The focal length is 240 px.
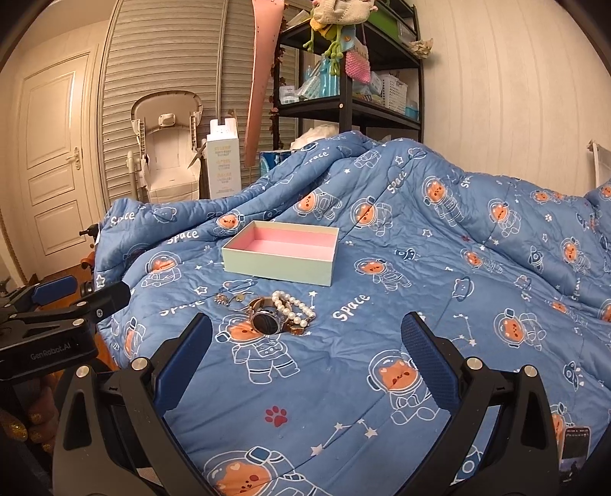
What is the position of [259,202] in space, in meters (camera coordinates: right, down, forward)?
(-0.113, -0.110, 0.570)

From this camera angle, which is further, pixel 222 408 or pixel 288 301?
pixel 288 301

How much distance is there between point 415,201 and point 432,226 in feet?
0.25

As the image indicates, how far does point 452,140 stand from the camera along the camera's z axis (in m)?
1.12

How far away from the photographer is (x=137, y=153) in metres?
1.13

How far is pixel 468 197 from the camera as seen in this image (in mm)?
497

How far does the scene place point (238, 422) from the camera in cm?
16.6

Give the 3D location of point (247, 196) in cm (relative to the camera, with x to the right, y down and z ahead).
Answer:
(-15.7, -13.6, 62.0)

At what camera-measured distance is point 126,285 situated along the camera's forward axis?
0.13m

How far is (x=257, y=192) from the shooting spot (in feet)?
2.11

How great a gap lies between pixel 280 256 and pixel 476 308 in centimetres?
35.1

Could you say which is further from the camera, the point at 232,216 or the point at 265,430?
the point at 232,216

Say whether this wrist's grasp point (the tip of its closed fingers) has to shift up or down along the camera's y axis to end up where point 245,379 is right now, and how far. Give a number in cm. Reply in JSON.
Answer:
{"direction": "down", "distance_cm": 10.3}

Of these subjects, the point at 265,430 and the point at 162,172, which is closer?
the point at 265,430

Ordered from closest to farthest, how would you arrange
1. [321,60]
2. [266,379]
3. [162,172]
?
[266,379], [321,60], [162,172]

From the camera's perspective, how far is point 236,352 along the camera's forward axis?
9.86 inches

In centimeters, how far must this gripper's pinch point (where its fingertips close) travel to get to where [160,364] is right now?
8.4

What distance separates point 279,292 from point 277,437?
0.22 m

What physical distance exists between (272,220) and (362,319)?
360mm

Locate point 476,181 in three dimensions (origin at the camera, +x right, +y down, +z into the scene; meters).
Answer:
(0.479, -0.182, 0.511)

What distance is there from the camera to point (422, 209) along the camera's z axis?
53.8cm

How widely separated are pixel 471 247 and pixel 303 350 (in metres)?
0.49

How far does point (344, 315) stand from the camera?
0.33m

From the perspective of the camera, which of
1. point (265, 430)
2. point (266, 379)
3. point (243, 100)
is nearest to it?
point (265, 430)

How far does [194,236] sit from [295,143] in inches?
26.67

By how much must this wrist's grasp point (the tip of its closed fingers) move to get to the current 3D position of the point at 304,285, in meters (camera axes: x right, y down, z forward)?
(-0.001, 0.030, 0.266)

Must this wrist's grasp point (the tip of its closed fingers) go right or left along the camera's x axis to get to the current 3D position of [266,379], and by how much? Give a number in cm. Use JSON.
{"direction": "left", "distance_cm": 4.1}
